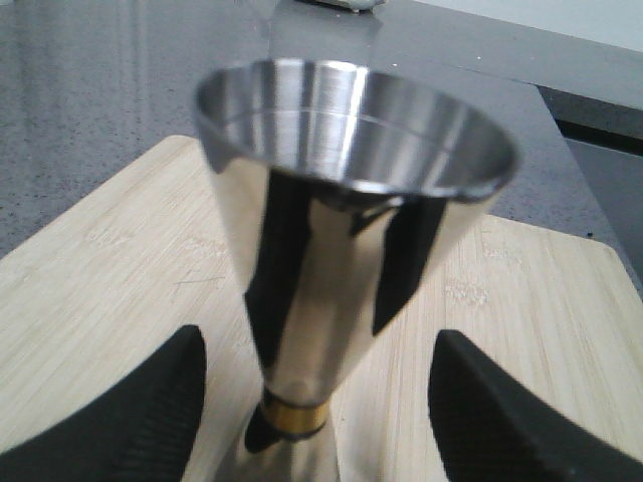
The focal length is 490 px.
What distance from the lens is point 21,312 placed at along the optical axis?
181 millimetres

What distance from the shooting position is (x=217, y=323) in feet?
0.639

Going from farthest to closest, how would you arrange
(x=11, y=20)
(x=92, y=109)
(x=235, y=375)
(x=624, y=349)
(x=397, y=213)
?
(x=11, y=20) → (x=92, y=109) → (x=624, y=349) → (x=235, y=375) → (x=397, y=213)

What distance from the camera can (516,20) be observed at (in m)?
1.211

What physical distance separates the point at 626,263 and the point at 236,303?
265 millimetres

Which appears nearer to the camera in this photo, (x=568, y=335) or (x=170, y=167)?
(x=568, y=335)

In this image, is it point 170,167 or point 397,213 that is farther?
point 170,167

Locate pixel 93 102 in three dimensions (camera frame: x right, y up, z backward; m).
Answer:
(-0.176, 0.091, -0.385)

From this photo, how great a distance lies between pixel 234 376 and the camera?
0.176 m

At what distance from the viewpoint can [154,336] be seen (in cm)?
18.4

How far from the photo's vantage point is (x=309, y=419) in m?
0.104

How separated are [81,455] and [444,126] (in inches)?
3.32

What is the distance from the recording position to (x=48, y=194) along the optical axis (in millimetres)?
277

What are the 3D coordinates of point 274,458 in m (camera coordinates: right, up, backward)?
(-0.011, -0.053, -0.112)

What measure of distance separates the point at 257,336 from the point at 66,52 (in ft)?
1.552

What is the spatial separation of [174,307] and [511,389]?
14.3 cm

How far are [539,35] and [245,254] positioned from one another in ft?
4.047

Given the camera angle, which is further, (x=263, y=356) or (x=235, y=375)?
(x=235, y=375)

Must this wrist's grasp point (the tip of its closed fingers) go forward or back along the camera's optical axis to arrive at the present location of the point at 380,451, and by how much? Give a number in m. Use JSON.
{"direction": "forward", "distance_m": 0.044}

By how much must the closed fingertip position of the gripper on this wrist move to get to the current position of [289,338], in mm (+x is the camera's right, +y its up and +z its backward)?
(-5, 13, 32)

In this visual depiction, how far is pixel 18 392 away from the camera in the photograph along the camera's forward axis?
6.13 inches

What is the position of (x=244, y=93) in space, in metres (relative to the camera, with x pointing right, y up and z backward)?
(-0.014, 0.024, -0.093)

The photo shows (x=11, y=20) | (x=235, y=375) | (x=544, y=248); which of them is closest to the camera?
(x=235, y=375)

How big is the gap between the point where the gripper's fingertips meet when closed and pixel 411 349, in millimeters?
94

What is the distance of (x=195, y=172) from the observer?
0.289m

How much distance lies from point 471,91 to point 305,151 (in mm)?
562

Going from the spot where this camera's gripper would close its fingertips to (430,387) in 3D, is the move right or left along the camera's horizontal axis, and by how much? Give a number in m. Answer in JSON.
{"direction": "right", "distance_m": 0.026}
